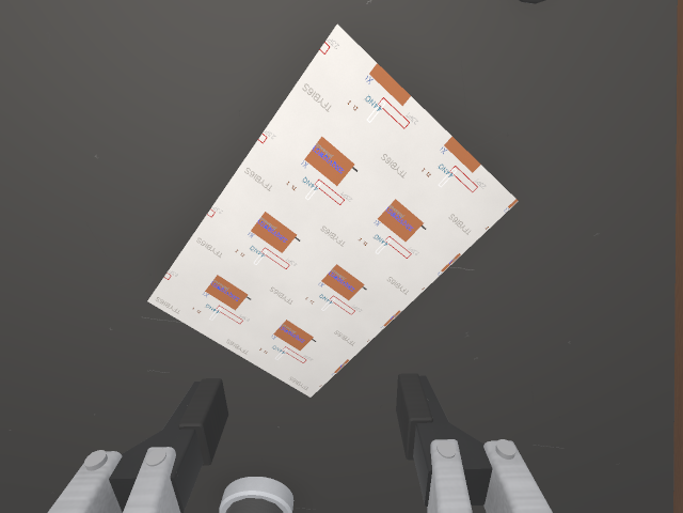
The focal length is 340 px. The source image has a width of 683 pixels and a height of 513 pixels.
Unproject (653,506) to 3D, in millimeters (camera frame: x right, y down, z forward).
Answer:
(409, 327, 448)

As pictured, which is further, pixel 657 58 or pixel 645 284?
pixel 645 284

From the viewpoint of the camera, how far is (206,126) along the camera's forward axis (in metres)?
0.255

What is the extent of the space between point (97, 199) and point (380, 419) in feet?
1.141

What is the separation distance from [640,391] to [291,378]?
37.0 cm

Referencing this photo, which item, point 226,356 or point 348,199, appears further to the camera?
point 226,356

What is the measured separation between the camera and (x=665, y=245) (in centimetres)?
29.5

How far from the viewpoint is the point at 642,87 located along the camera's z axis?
24.4cm

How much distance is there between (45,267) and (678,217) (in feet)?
4.760

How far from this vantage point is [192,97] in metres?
0.247

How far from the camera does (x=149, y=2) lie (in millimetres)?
223

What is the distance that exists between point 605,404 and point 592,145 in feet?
0.940

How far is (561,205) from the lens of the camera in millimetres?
280

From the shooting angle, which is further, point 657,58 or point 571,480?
point 571,480

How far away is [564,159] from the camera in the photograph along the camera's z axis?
0.265 meters

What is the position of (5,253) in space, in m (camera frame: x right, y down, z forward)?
(-0.292, -0.002, 0.297)

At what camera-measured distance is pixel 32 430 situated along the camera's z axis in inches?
15.25
